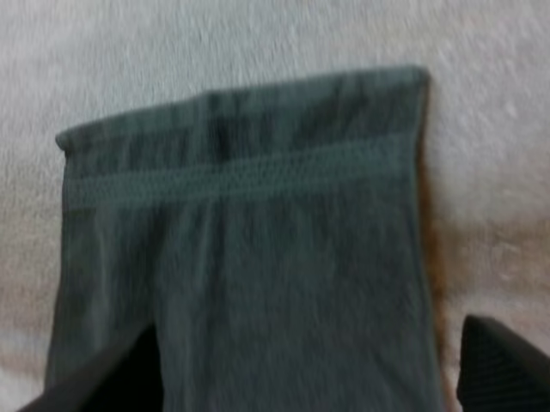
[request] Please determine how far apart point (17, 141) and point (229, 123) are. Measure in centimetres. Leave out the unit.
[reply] 19.7
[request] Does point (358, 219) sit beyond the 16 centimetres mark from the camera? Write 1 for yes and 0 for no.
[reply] 1
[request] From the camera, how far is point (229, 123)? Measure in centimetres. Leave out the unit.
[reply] 32.6
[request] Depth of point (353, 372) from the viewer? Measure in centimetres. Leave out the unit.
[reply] 27.8
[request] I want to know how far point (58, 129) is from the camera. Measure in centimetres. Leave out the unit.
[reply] 39.6
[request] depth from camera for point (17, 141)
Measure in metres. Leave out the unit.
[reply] 0.415
